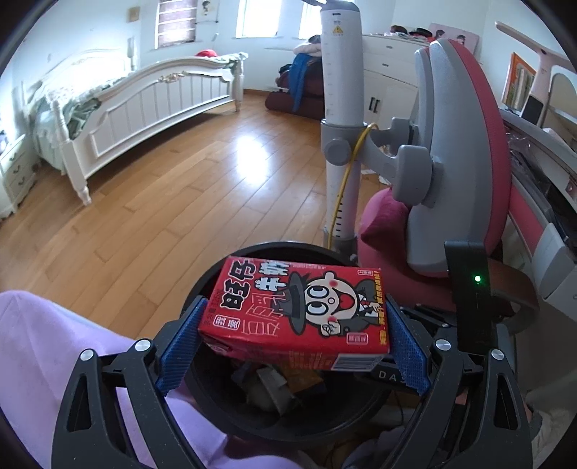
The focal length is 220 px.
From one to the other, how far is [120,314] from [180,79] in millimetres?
1683

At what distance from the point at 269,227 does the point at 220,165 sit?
0.63 m

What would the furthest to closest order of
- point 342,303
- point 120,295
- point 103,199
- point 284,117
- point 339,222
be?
point 284,117
point 103,199
point 120,295
point 339,222
point 342,303

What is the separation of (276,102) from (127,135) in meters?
1.65

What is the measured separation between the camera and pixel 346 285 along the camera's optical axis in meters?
0.10

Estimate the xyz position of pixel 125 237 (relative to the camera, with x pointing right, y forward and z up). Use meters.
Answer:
(-0.762, 0.836, 0.019)

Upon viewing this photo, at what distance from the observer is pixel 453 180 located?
0.24 metres

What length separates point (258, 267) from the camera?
0.367 ft

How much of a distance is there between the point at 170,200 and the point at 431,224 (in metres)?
1.13

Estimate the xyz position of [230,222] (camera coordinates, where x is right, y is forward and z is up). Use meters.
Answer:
(-0.263, 0.974, 0.086)

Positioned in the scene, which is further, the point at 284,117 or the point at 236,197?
the point at 284,117

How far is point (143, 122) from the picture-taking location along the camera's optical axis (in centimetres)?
116.5

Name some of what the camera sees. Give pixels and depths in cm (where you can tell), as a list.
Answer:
- purple cloth (47,346)
- red milk carton (299,307): 9.7 cm

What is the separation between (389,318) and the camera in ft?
0.31

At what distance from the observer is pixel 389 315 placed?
9.3cm

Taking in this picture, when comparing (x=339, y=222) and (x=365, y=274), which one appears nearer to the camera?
(x=365, y=274)

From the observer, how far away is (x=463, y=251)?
10.3 centimetres

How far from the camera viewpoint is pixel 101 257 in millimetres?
742
